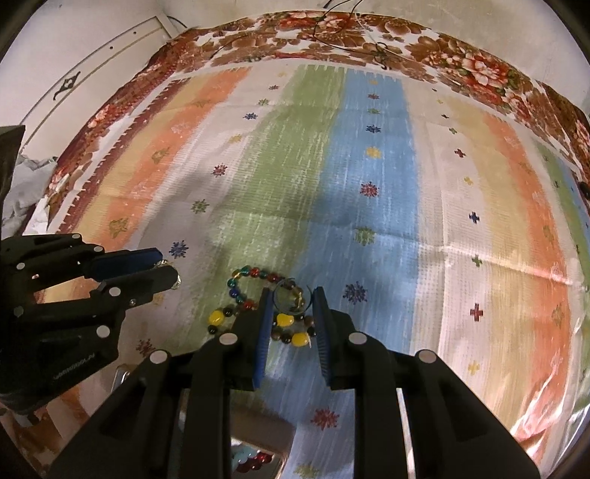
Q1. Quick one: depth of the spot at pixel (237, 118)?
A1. 33.2 centimeters

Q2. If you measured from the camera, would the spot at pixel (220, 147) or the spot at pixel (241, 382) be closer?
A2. the spot at pixel (241, 382)

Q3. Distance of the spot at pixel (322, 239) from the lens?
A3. 22.6 centimeters

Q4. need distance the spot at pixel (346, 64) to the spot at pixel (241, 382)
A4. 59.2 centimeters

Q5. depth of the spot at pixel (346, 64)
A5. 41.4 centimeters

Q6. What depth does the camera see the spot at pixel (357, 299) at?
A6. 19.7 centimeters

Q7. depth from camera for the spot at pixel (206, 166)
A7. 28.8 centimeters

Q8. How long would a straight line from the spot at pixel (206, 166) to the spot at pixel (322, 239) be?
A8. 18.8 centimeters

